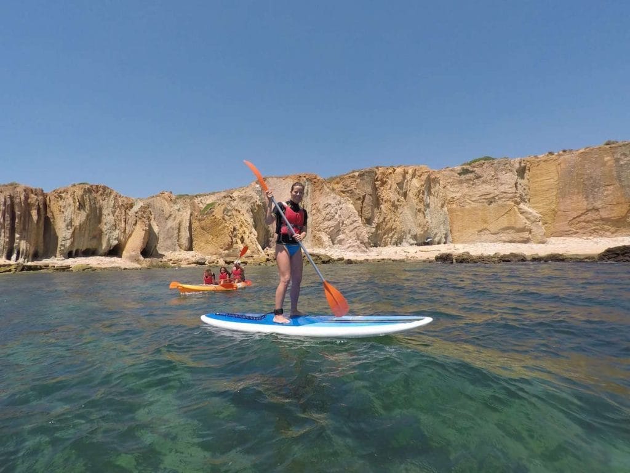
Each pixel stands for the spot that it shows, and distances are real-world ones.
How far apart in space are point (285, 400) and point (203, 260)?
2612 centimetres

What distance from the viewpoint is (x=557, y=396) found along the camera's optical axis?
2717mm

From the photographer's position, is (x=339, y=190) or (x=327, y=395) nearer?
(x=327, y=395)

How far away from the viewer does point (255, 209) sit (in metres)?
31.3

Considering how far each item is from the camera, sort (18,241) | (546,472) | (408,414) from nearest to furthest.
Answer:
(546,472)
(408,414)
(18,241)

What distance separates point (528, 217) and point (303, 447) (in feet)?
110

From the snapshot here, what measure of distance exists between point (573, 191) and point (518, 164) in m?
5.01

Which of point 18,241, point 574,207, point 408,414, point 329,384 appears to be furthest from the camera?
point 574,207

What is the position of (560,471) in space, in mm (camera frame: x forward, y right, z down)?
(1850, 1312, 1256)

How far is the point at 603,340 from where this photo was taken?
4.17 metres

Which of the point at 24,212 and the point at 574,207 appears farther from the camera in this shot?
the point at 574,207

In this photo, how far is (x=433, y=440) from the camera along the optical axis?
83.1 inches

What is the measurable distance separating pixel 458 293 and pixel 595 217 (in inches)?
1146

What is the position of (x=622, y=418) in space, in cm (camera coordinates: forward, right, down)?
(240, 214, 126)

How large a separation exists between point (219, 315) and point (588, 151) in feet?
118

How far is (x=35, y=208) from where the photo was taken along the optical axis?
25.8 metres

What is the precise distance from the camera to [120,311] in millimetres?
7473

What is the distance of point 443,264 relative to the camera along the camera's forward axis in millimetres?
20125

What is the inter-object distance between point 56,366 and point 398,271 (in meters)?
14.0

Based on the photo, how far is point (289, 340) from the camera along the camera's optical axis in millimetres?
4469

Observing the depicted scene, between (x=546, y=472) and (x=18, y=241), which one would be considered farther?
(x=18, y=241)

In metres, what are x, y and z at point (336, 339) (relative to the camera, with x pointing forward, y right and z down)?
(4.49, 0.28, 1.34)

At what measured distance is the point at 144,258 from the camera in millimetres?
28938
